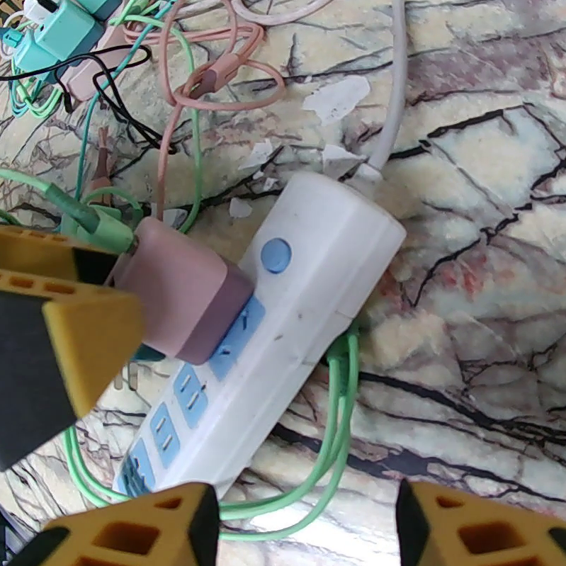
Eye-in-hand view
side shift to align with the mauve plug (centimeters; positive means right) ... -5
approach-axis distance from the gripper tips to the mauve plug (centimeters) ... 8
